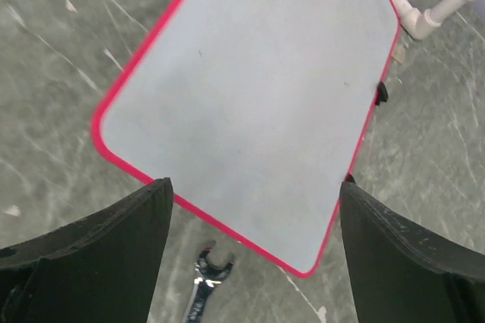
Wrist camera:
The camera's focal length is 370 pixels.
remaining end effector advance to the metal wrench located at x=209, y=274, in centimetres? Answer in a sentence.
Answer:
The forward offset of the metal wrench located at x=209, y=274 from the gripper's fingertips along the tool axis is 6.7 centimetres.
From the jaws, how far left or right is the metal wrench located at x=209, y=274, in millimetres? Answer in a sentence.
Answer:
To line the gripper up with the metal wrench located at x=209, y=274, it needs to move 62 millimetres to the left.
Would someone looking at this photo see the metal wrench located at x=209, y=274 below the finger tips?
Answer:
Yes.
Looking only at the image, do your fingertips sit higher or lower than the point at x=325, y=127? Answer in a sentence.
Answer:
The fingertips are lower in the image.
